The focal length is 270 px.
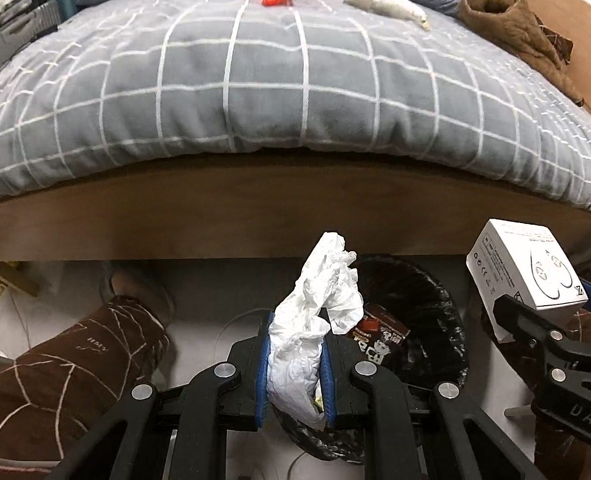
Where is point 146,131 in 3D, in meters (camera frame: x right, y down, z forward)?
(-0.100, -0.076, 0.154)

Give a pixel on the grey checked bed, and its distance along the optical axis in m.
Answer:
(273,89), 0.148 m

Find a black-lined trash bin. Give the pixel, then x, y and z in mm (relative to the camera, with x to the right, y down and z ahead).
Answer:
(423, 318), at (196, 117, 367)

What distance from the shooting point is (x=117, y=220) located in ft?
0.842

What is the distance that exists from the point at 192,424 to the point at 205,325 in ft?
1.762

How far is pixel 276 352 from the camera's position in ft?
0.311

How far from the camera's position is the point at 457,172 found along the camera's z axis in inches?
9.18

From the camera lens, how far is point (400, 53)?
0.519 ft

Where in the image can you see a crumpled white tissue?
(318,318)

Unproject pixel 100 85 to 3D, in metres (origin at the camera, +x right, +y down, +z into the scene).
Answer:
(-0.140, -0.115, 0.134)

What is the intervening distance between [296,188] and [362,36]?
0.146 meters

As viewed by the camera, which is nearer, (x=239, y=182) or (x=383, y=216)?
(x=239, y=182)

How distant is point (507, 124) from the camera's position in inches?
6.58

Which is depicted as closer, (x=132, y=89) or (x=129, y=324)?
(x=132, y=89)

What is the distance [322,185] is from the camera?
0.787 ft

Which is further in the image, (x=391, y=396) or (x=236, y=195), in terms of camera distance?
(x=236, y=195)

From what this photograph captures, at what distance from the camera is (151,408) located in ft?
0.174

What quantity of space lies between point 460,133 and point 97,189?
0.322m

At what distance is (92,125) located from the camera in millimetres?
143

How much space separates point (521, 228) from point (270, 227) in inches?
9.45
